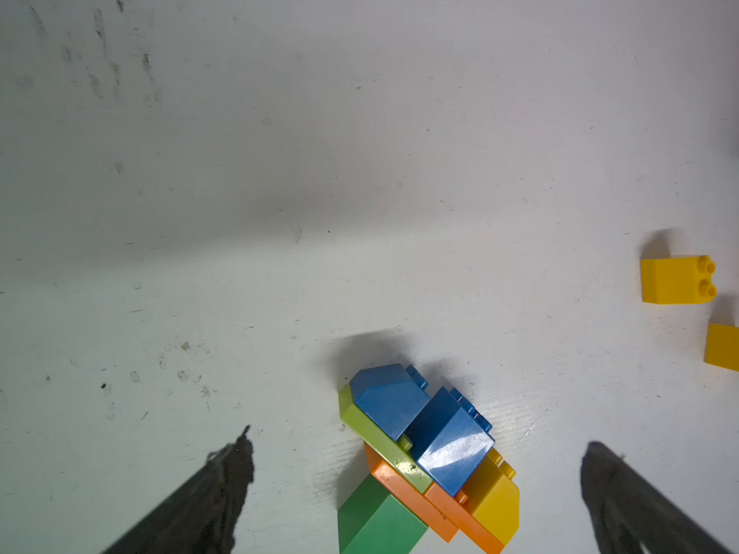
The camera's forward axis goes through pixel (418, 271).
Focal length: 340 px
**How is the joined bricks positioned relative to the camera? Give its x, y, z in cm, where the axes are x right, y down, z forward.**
(0.6, 9.7, 18.6)

